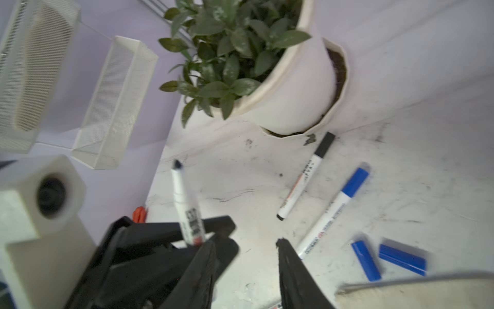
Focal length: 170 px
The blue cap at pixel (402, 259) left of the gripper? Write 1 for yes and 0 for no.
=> 0
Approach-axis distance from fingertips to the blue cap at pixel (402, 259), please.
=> 40mm
